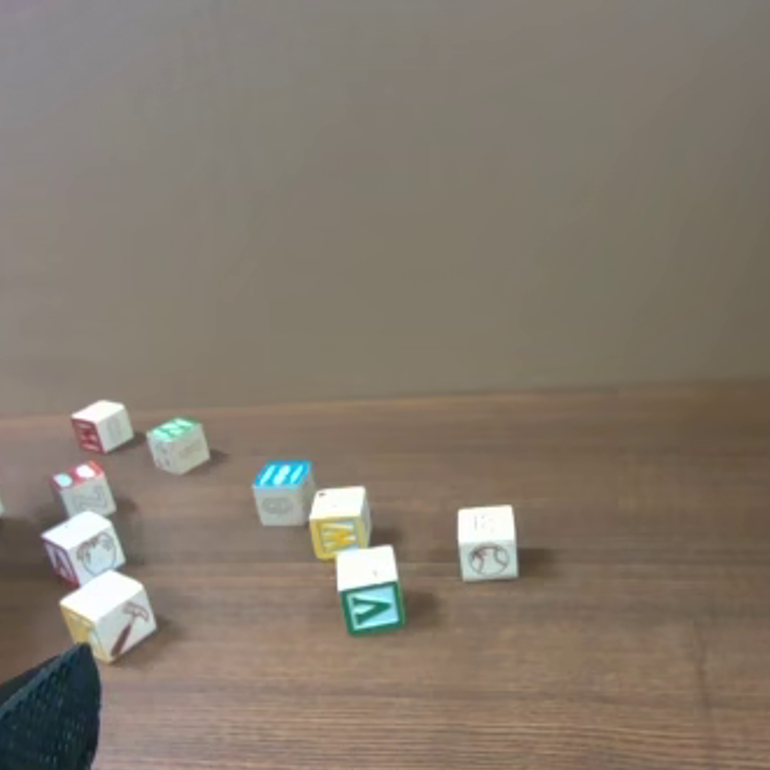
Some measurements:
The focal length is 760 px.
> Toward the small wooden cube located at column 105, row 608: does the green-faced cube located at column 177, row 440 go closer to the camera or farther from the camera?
closer
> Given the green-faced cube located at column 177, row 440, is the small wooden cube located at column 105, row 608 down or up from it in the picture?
down
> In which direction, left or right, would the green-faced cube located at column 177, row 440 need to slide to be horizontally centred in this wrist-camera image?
right
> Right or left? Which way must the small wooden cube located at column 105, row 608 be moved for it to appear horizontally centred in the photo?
right
